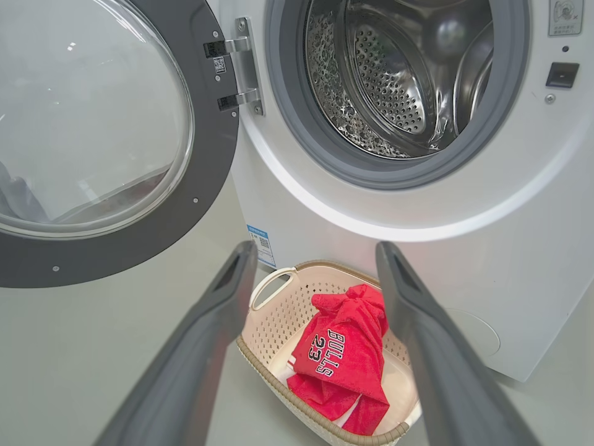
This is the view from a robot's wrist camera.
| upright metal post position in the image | upright metal post not found |
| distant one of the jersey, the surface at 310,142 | the surface at 310,142 |
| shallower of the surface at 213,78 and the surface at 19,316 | the surface at 213,78 |
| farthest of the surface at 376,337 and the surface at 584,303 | the surface at 584,303 |
